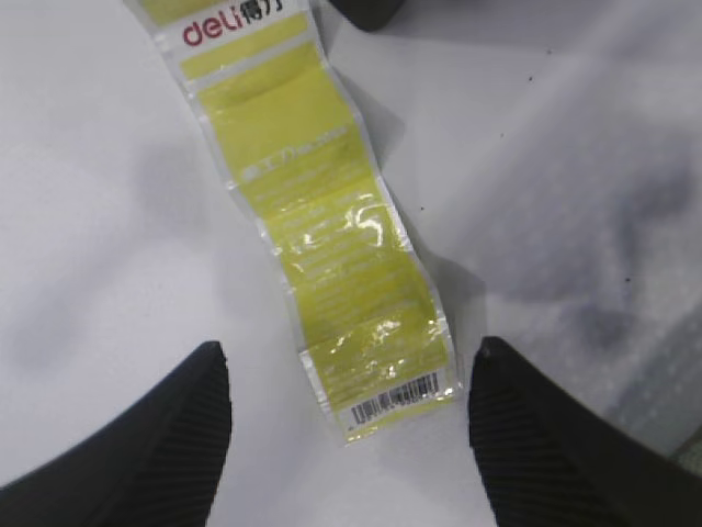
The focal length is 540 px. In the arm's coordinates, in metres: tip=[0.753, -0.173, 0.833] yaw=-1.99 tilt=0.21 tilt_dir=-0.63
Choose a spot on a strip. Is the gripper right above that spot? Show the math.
Strip: pixel (330, 243)
Going straight down, the gripper lands at: (340, 314)
Error right in the picture ~ -0.003 m
Error up in the picture ~ 0.019 m
Picture right, in the arm's axes = (cos(yaw), sin(yaw)) = (cos(-1.99), sin(-1.99)) = (-0.407, -0.913)
Picture up, in the arm's axes = (-sin(yaw), cos(yaw)) = (0.913, -0.407)
Move = error right * picture right + error up * picture up = -0.003 * (-0.407, -0.913) + 0.019 * (0.913, -0.407) = (0.019, -0.005) m
Target = tip + move = (0.753, -0.173) + (0.019, -0.005) = (0.772, -0.178) m
Distance to move = sqrt(0.019**2 + (-0.005)**2) = 0.01965 m
Lined up (within 0.02 m)? 0.01965 < 0.02, so yes
